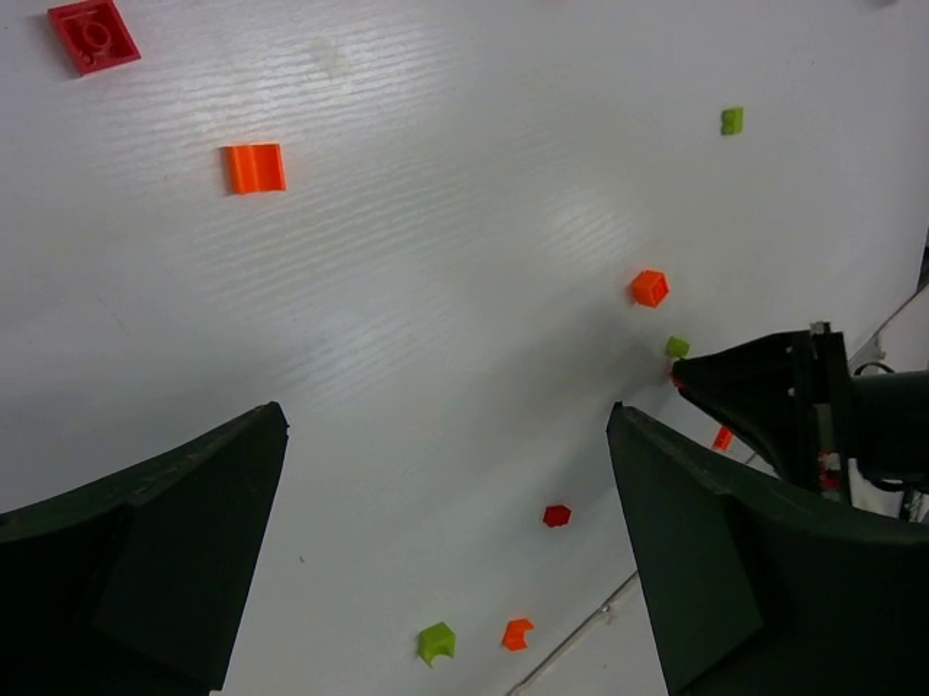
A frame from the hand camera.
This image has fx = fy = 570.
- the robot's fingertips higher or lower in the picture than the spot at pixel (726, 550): higher
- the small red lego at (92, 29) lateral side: left
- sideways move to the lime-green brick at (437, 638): left 0.01 meters
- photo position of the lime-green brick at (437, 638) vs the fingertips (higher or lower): lower
